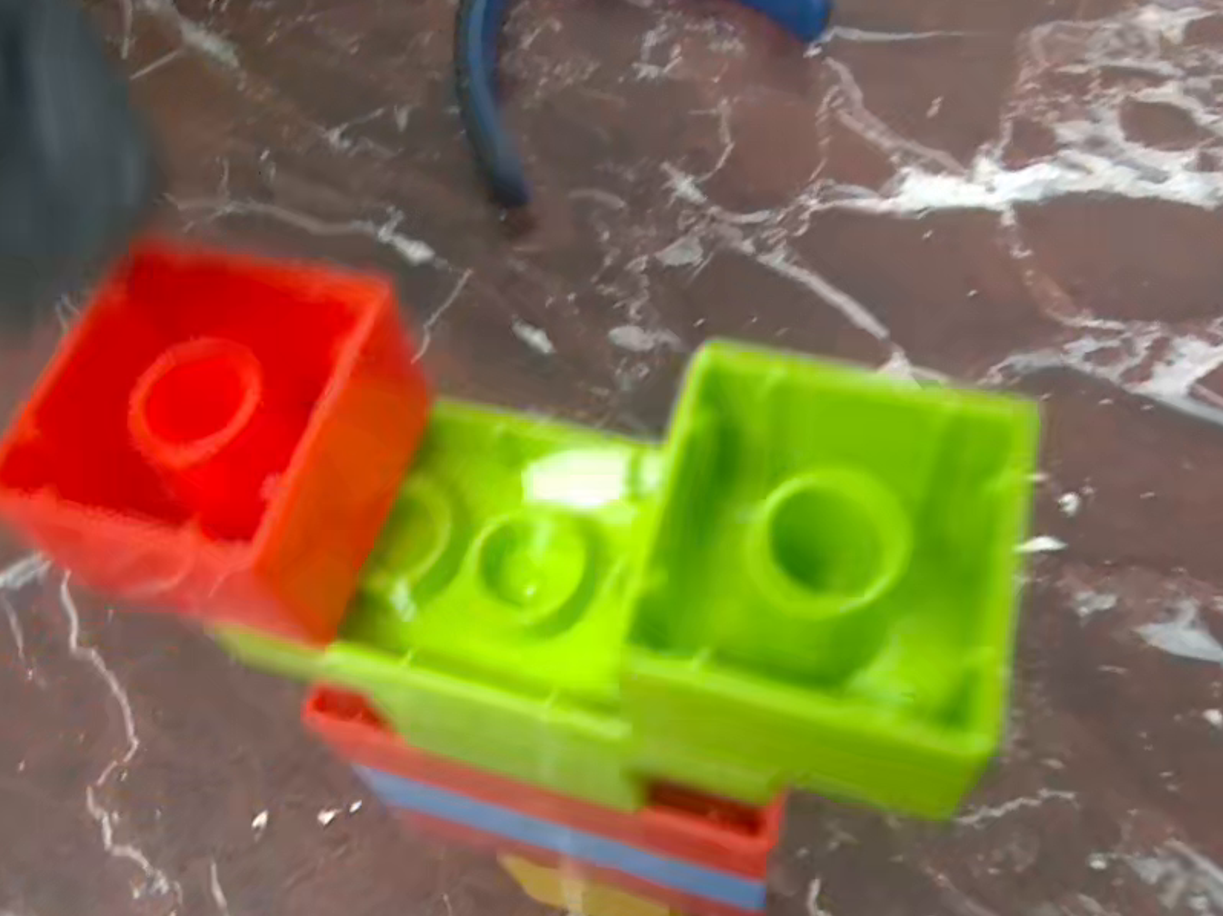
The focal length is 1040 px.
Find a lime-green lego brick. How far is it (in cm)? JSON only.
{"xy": [816, 660], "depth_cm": 9.0}
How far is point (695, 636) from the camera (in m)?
0.096
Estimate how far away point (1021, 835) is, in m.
0.220
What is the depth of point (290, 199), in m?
0.325
